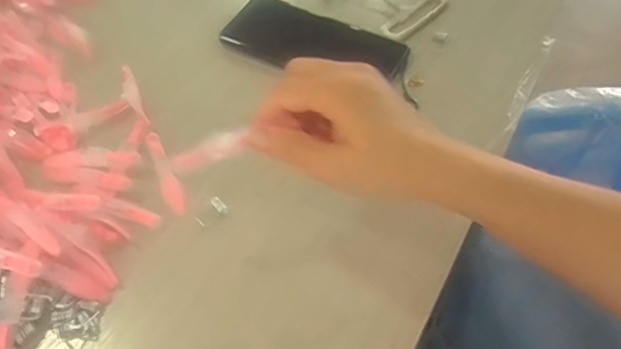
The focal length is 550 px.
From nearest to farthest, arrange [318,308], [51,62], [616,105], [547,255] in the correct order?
[547,255] < [318,308] < [51,62] < [616,105]

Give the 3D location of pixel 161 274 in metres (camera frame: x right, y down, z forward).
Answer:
(-0.103, 0.069, 0.369)

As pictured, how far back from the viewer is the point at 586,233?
11.75 inches

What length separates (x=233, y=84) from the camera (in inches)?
18.47

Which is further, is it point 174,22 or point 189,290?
point 174,22

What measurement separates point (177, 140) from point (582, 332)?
12.66 inches

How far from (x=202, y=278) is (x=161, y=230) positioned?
0.048 meters

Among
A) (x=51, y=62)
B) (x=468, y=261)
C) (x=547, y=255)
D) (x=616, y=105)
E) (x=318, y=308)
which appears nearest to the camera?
(x=547, y=255)

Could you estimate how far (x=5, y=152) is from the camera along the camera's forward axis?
0.415 m

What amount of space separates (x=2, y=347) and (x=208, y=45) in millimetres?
301

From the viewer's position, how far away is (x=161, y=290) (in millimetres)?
363

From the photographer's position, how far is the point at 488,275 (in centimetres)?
39.3

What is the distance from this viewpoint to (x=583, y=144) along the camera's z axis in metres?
1.011

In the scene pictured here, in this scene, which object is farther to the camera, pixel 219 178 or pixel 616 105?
pixel 616 105

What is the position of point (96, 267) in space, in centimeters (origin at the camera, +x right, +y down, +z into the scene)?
(-14.4, 6.3, 36.1)

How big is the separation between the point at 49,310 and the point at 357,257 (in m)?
0.204

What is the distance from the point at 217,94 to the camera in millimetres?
465

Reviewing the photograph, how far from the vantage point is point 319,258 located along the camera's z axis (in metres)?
0.372

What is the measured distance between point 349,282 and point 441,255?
0.207 feet

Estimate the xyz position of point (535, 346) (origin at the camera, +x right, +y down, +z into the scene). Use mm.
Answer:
(153, 118, 386)

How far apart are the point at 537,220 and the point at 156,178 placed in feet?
0.861

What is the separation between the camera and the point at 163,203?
1.304 feet

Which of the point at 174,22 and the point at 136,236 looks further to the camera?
the point at 174,22
